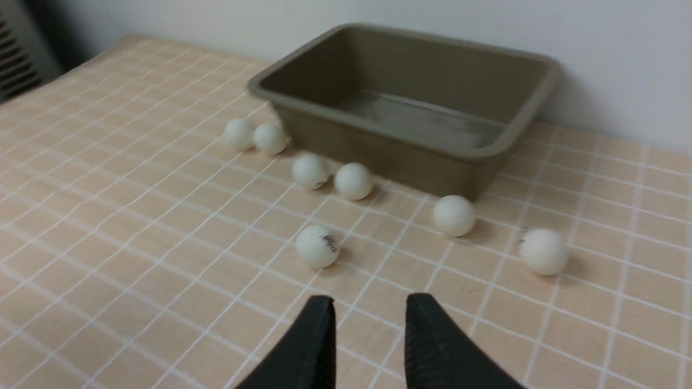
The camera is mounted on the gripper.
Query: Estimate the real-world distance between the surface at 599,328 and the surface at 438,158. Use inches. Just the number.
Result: 7.8
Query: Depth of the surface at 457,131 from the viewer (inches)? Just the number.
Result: 24.1
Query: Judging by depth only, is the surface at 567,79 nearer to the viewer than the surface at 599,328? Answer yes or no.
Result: No.
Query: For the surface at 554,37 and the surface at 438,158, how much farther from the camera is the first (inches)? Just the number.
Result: 3.6
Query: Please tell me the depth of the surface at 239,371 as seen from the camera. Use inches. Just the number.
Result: 15.0
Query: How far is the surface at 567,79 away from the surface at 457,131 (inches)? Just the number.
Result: 5.5
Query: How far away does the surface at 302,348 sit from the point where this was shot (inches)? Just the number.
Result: 3.5
